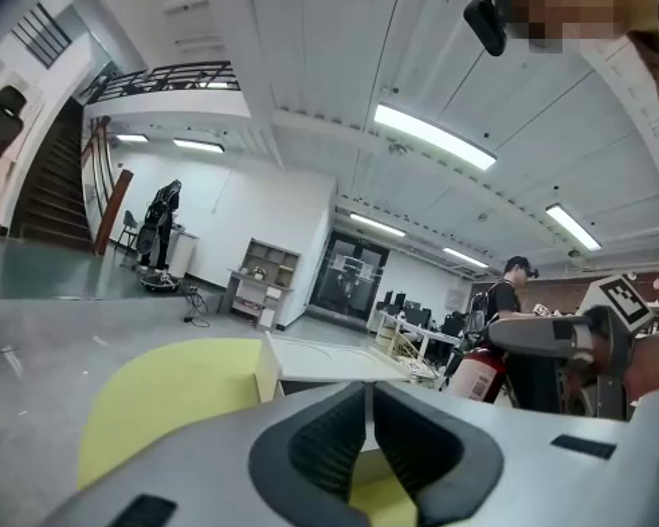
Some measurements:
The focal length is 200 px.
From the camera's point of view, is the spot at pixel x=353, y=276 or the spot at pixel x=226, y=321 farther away? the spot at pixel x=353, y=276
between the spot at pixel x=542, y=276 and the bottle near x=482, y=376 which is further from camera the spot at pixel x=542, y=276
What's the z-distance of the spot at pixel x=313, y=205 from the camera? Round it. 12 feet
Is the distance from the camera to the spot at pixel x=397, y=191 smaller than the distance from the camera to the spot at pixel x=270, y=136? Yes or no? no
Tell me how far into the scene the spot at pixel x=199, y=295 sits, measured from the camera. Round it. 8 feet
